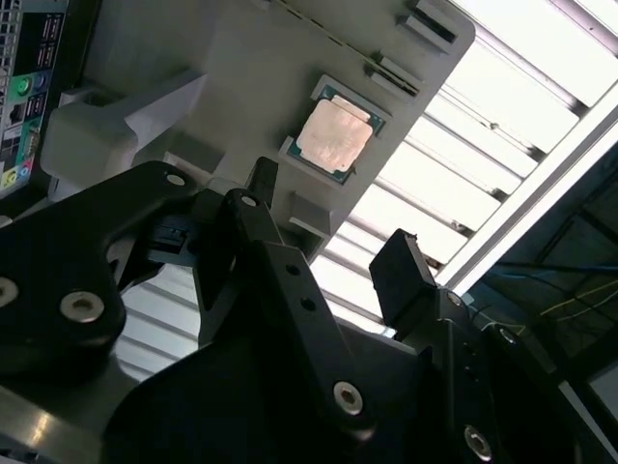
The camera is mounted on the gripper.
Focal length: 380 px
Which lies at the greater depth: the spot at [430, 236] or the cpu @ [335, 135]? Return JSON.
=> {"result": "spot at [430, 236]"}
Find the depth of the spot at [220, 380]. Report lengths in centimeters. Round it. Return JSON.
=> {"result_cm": 6}
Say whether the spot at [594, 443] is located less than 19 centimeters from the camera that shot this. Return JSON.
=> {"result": true}
